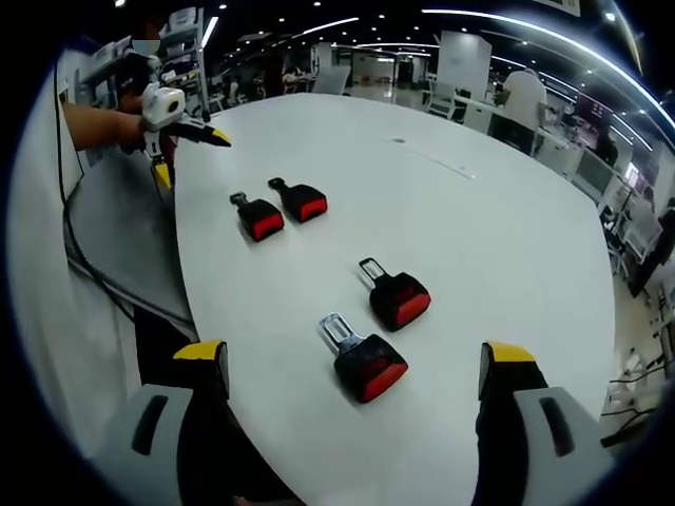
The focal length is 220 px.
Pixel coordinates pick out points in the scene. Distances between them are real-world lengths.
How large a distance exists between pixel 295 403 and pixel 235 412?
5.9 centimetres

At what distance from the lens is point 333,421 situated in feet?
0.50

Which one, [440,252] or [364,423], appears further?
[440,252]

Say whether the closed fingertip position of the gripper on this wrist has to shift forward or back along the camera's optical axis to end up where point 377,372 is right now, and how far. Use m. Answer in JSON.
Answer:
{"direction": "forward", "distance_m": 0.038}

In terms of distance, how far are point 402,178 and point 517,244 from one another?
281 mm

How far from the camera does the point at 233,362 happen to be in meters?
0.18

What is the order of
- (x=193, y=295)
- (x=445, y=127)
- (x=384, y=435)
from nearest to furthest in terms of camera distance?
(x=384, y=435)
(x=193, y=295)
(x=445, y=127)

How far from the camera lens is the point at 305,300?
9.56 inches

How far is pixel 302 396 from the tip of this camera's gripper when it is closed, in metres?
0.09

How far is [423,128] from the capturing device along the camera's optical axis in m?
0.77

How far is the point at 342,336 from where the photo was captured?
0.698 ft

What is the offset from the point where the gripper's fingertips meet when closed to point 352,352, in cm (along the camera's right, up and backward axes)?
(0.5, -2.5, -5.4)

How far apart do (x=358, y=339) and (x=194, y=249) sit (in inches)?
10.99

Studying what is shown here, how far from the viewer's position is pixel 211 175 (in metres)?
0.47

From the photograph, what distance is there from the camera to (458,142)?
2.303 feet

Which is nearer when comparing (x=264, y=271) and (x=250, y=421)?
(x=250, y=421)

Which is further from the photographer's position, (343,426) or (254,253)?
(254,253)

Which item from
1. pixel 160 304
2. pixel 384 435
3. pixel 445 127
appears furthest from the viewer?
pixel 445 127

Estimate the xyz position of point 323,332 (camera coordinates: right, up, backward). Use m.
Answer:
(-0.019, -0.081, -0.215)

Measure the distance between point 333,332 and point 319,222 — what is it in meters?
0.18

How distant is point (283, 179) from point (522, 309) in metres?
0.46

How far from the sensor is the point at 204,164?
53.0 cm

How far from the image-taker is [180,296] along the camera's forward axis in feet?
0.79

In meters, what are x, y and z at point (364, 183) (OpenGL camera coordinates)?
(0.045, 0.139, -0.434)

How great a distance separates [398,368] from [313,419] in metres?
0.09

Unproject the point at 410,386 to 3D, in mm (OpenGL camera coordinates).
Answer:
(64, -124, -174)

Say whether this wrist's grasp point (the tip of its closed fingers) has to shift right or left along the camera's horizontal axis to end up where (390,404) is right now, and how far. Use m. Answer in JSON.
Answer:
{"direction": "right", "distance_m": 0.039}
